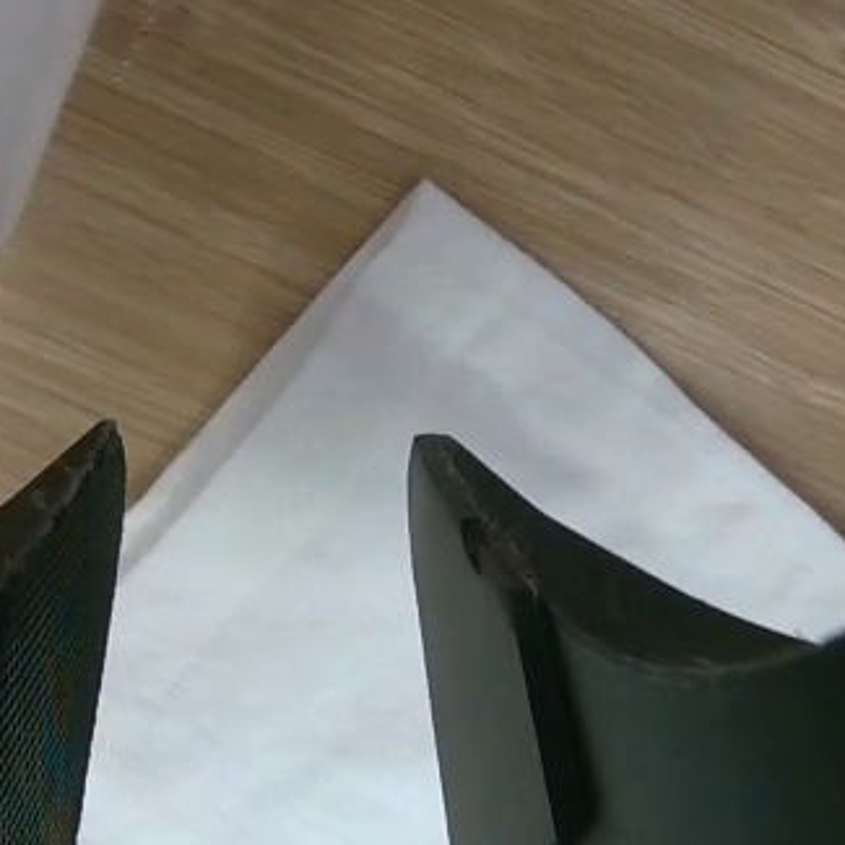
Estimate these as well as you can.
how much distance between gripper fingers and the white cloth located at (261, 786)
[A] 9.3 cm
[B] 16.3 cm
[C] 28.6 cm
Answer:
[A]
